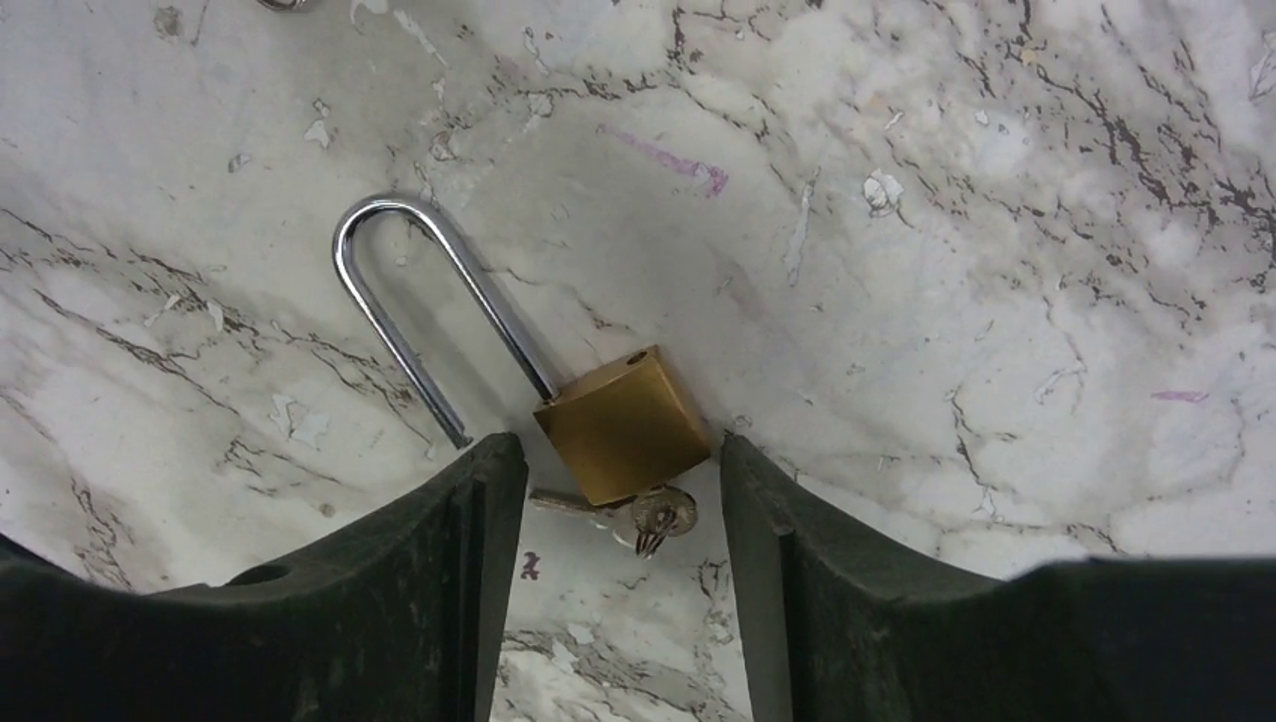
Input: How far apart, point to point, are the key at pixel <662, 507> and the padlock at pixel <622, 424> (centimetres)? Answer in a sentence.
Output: The padlock at pixel <622, 424> lies at a distance from the key at pixel <662, 507> of about 2.7 centimetres.
